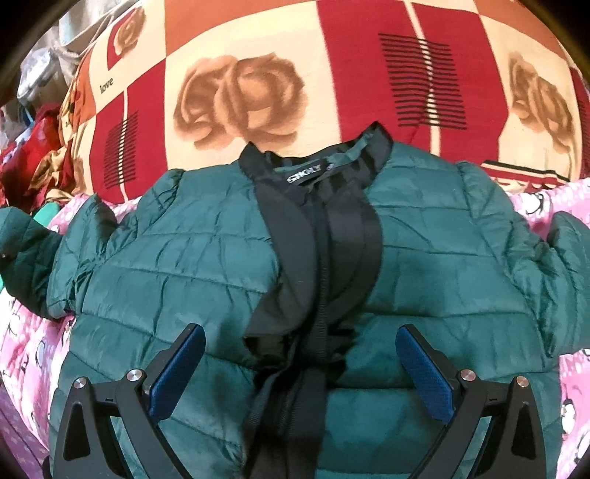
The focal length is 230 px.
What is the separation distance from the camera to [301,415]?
97 mm

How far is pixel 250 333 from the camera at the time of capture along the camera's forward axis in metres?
0.12

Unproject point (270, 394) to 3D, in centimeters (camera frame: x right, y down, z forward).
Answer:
(-1.4, 7.0, 10.3)

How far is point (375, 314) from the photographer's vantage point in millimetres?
132

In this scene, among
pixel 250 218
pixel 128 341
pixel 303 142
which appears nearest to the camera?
pixel 128 341

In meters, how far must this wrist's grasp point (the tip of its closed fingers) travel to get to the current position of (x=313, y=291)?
0.02

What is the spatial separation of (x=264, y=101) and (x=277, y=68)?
0.05 meters

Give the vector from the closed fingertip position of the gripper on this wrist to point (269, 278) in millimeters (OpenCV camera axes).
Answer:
(-20, -25, 27)

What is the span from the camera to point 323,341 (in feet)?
0.38

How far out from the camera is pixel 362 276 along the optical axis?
148 mm

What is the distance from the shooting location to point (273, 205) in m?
0.20

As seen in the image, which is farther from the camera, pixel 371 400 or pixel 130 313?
pixel 130 313

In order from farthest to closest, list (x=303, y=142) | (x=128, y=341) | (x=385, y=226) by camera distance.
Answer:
(x=303, y=142)
(x=385, y=226)
(x=128, y=341)

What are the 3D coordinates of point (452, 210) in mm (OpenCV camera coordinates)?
(146, -48, 174)

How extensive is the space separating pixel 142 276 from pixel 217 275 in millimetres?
73

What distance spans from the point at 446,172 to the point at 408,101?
104 mm

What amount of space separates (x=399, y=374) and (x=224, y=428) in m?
0.10

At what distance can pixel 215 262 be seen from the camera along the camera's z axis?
0.17 meters

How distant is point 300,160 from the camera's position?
24.3 cm

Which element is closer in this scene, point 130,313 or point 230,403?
point 230,403

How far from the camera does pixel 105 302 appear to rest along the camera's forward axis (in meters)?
0.15

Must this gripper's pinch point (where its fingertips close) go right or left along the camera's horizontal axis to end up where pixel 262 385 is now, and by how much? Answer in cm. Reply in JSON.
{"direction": "left", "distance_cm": 2.0}

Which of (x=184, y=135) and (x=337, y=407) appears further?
(x=184, y=135)

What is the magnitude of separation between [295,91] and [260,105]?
0.05 m

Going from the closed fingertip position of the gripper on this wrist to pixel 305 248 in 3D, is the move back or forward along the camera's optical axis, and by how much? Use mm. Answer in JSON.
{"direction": "forward", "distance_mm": 30}

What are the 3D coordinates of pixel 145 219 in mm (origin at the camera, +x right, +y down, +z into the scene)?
(-180, -49, 223)

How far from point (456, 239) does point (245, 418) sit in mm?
201
